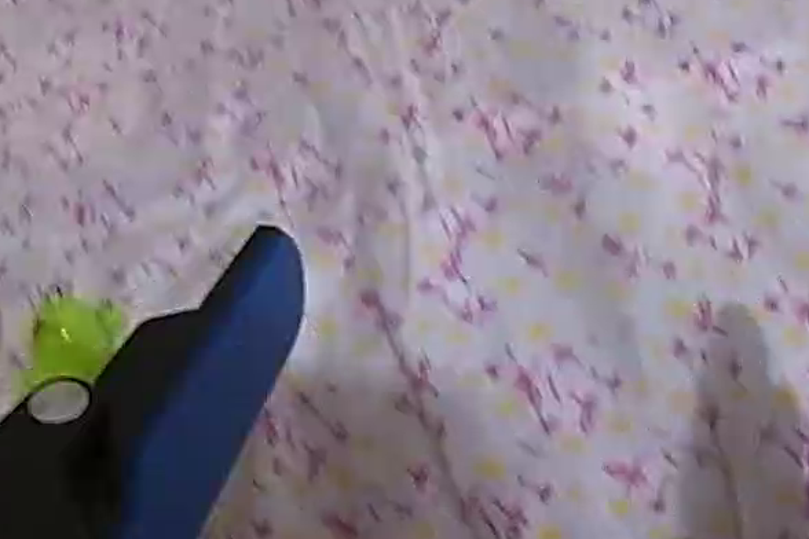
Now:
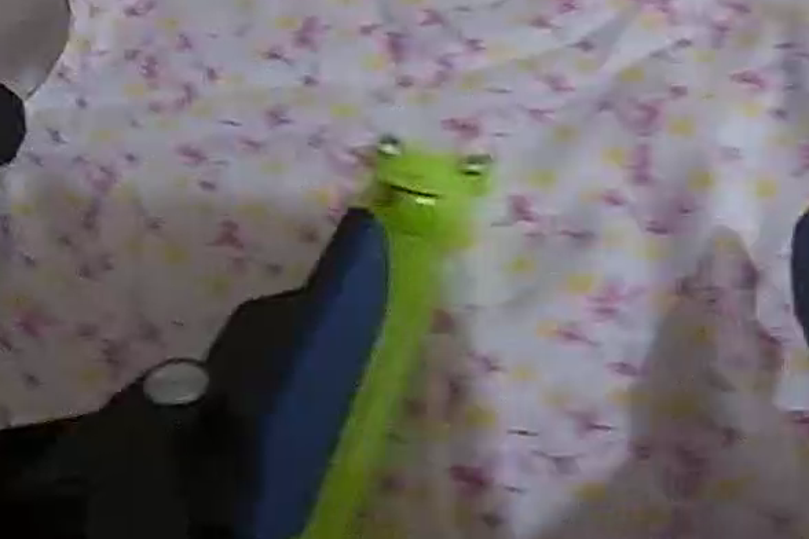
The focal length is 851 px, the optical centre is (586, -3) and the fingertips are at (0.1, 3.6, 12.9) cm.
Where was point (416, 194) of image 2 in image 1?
[60, 332]
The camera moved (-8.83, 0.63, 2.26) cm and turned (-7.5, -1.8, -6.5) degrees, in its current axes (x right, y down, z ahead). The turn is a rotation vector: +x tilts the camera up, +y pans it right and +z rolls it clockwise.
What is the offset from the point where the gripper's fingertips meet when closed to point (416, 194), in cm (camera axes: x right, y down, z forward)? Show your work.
Same point in image 1: (60, 332)
Lens distortion: too large to triangulate
Estimated depth ≈ 13.7 cm
Right of the camera = (x - centre x) * depth / focal length = (416 - 586) * 13.7 / 851 = -2.7 cm
Down from the camera = (y - centre y) * depth / focal length = (194 - (-3)) * 13.7 / 851 = 3.2 cm
Offset = (right, down, depth) - fingertips = (-2.7, 3.2, 13.7) - (0.1, 3.6, 12.9) = (-2.8, -0.4, 0.8) cm
If I closed now, would that point be between the fingertips? maybe
